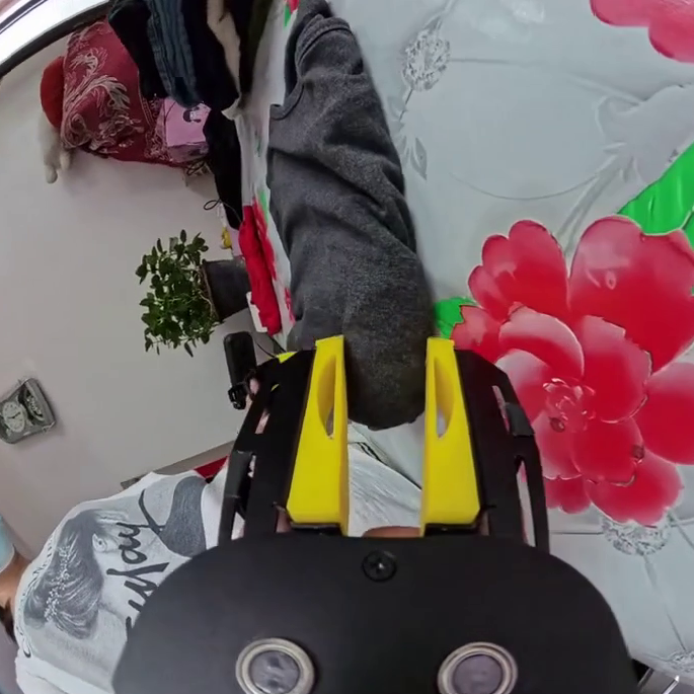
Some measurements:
Along the viewing direction, how far away is point 489,318?
Options: 13.2cm | 6.3cm | 3.0cm | 27.4cm
13.2cm
Distance of point 146,215 from the lens?
Options: 66.5cm | 112.0cm | 23.5cm | 39.6cm
112.0cm
Q: distance between point 457,241 and point 489,318?
Options: 2.1cm | 8.9cm | 4.3cm | 1.0cm
4.3cm
